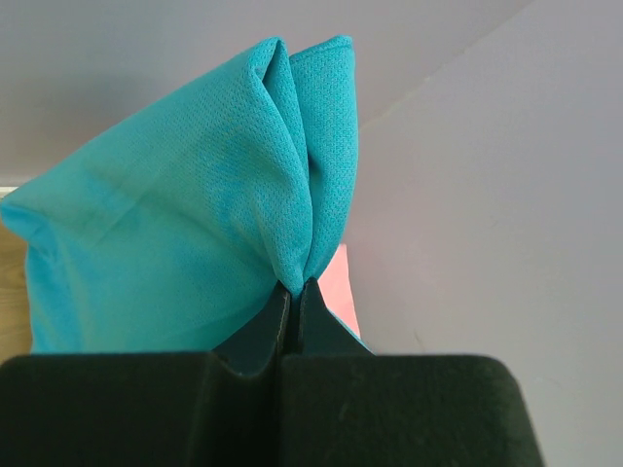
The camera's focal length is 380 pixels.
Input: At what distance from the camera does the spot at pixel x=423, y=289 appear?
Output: 44.0 centimetres
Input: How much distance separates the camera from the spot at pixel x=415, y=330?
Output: 45.6 centimetres
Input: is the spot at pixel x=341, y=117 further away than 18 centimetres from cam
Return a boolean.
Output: False
